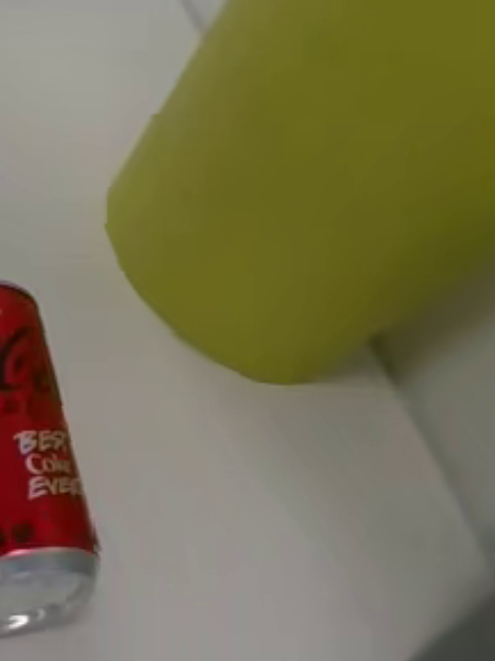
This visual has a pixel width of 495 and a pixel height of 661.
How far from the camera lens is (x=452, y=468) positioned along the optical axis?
52.2 cm

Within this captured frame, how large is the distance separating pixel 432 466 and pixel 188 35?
373mm

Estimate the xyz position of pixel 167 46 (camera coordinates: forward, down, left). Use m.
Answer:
(0.637, -0.208, 0.058)

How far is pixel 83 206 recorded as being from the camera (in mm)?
457

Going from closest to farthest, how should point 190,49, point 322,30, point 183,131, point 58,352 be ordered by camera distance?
point 322,30, point 58,352, point 183,131, point 190,49

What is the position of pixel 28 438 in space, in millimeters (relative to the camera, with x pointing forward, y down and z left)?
(271, 32, 66)

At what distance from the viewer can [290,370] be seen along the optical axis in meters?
0.462

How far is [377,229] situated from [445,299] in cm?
16.2

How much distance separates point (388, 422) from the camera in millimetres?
512

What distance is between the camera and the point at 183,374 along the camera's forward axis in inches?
16.70

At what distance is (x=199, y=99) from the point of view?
40.4cm

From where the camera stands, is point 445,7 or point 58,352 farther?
point 58,352

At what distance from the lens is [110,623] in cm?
31.5

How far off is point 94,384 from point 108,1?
35.6cm

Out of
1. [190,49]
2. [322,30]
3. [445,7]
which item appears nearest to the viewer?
[445,7]

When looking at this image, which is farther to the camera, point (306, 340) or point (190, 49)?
point (190, 49)

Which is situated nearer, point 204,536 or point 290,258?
point 204,536

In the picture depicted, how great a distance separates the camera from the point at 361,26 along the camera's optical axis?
337 millimetres

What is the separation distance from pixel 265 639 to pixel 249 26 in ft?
0.826

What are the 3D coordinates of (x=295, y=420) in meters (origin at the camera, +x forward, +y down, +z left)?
(0.458, 0.045, -0.024)

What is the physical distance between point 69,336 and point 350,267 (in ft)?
0.418

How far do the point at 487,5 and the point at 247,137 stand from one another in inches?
4.55

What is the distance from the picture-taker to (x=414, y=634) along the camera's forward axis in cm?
41.4
